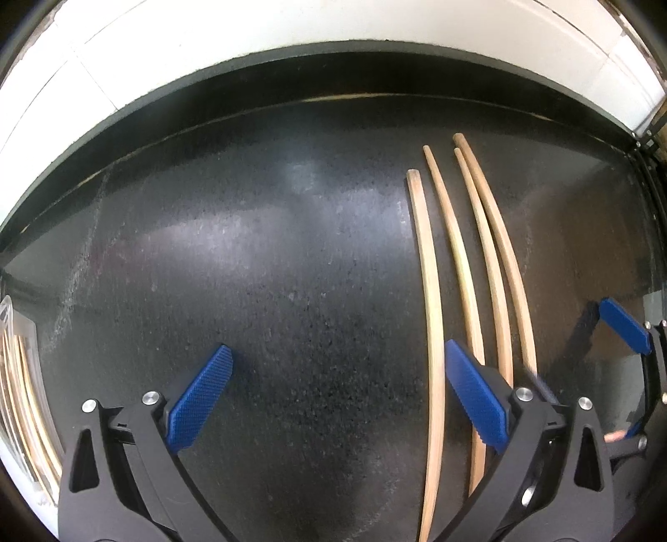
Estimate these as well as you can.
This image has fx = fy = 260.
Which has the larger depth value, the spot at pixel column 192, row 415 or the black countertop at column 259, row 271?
The black countertop at column 259, row 271.
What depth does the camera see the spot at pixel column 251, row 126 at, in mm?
140 mm.
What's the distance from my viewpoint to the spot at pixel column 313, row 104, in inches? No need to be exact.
6 in.
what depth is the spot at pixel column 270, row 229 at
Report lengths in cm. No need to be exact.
12 cm.
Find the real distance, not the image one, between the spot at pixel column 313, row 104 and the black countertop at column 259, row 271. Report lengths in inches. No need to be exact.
5 in.
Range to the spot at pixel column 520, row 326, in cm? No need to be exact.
10 cm.
